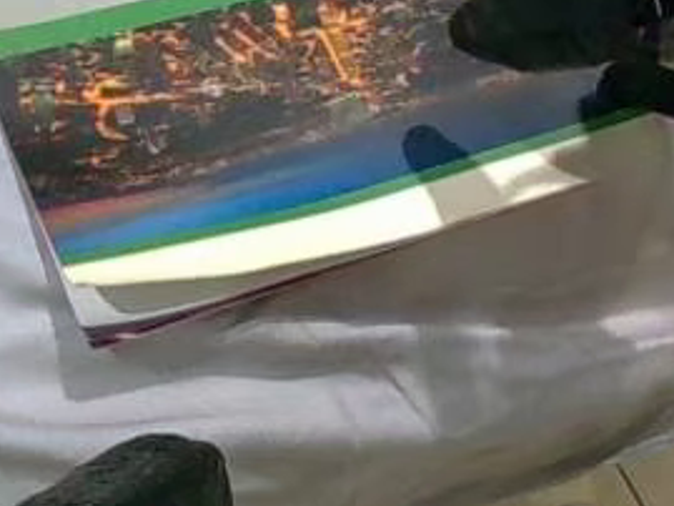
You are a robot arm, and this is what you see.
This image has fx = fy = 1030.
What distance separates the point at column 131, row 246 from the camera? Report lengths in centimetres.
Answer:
31.6
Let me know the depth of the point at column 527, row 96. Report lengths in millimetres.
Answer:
347
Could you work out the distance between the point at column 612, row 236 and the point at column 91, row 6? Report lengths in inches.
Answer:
7.6
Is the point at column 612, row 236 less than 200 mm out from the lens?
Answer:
No.
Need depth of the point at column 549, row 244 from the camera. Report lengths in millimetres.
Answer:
358
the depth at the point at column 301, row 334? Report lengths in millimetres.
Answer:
344
